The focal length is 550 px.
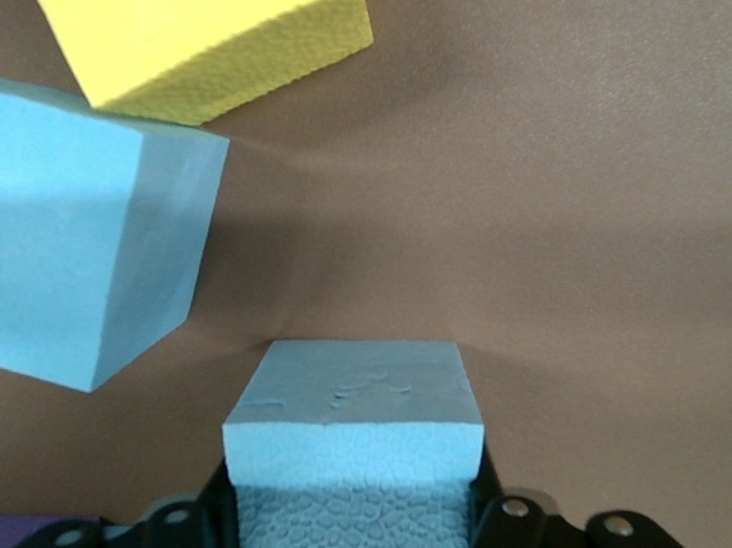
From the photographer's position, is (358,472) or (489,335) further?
(489,335)

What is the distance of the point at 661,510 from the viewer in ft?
0.609

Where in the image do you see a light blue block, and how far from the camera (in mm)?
(353, 405), 132 mm

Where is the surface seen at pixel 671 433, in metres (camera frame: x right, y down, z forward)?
(0.103, 0.054, 0.180)

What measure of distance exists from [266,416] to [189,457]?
8.0 cm

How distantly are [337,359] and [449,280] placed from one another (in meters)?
0.043

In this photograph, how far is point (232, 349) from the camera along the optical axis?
0.182m

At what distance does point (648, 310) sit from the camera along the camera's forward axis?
0.562 ft

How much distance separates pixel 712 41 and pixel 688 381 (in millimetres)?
106

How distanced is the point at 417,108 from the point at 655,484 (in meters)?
0.150

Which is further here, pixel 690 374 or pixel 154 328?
pixel 690 374

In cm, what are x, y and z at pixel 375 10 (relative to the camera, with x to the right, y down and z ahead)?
(0.3, -7.7, 15.8)

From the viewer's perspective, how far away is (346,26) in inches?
5.12

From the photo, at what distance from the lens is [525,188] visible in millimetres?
166

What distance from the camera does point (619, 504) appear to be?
0.186 metres

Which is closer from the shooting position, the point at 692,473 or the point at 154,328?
the point at 154,328

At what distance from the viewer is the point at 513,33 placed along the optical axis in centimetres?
15.7

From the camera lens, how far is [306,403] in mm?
133
